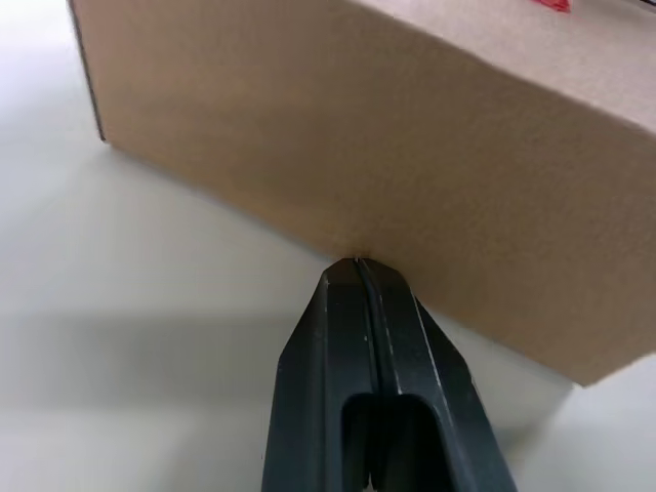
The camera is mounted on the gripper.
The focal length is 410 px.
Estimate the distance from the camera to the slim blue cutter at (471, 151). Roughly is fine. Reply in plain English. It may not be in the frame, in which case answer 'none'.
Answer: none
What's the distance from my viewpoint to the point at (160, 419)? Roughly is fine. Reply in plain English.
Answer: It's roughly 0.08 m from the lens.
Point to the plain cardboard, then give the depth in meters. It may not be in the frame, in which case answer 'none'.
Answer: (411, 144), 0.07 m
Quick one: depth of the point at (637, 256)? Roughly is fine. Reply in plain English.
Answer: The depth is 0.07 m.
